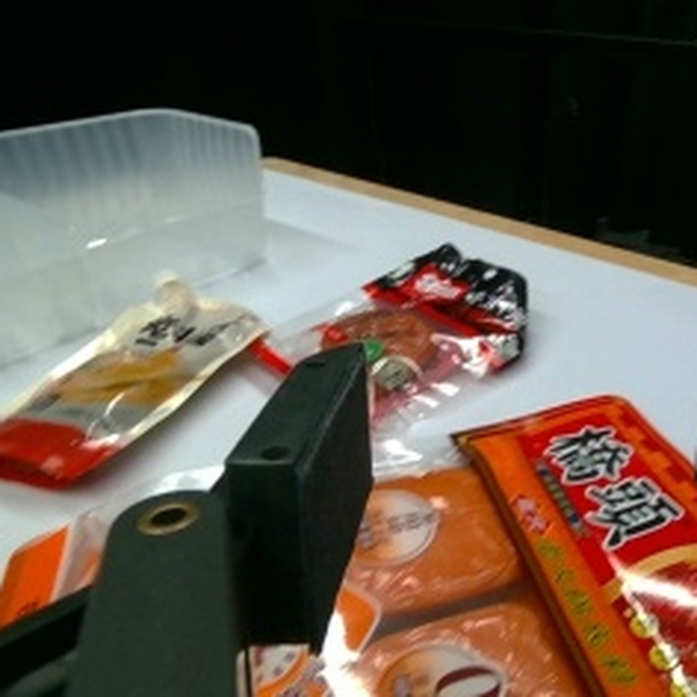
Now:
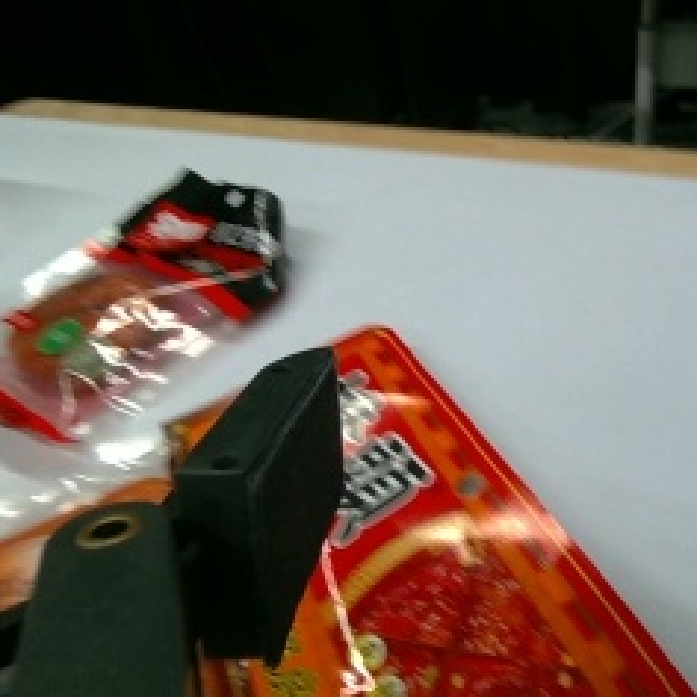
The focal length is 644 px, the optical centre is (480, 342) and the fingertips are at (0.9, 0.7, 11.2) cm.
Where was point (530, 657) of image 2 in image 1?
out of view
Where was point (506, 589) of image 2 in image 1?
out of view
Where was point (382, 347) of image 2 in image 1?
[622, 412]
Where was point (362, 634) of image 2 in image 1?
[640, 612]
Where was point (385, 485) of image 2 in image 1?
[642, 512]
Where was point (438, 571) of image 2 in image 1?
[696, 579]
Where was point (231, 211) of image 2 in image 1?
[485, 283]
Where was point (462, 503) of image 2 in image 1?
out of view
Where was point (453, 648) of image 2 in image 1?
out of view
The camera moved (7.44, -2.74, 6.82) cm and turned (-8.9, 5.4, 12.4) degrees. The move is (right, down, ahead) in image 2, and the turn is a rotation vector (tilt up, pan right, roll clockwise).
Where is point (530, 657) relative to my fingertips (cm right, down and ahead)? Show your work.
Match in image 1: out of view, so can't triangulate
Estimated depth ≈ 14.0 cm
Right of the camera = (x - centre x) · depth / focal length = (530 - 480) · 14.0 / 644 = 1.1 cm
Down from the camera = (y - centre y) · depth / focal length = (657 - 342) · 14.0 / 644 = 6.8 cm
From the fingertips = (right, down, depth) - fingertips = (1.1, 6.8, 14.0) - (0.9, 0.7, 11.2) = (0.2, 6.1, 2.8) cm
Between the fingers? no
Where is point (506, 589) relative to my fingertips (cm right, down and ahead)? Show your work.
Match in image 1: out of view, so can't triangulate
Estimated depth ≈ 15.3 cm
Right of the camera = (x - centre x) · depth / focal length = (506 - 480) · 15.3 / 644 = 0.6 cm
Down from the camera = (y - centre y) · depth / focal length = (589 - 342) · 15.3 / 644 = 5.9 cm
From the fingertips = (right, down, depth) - fingertips = (0.6, 5.9, 15.3) - (0.9, 0.7, 11.2) = (-0.3, 5.2, 4.1) cm
Between the fingers? no
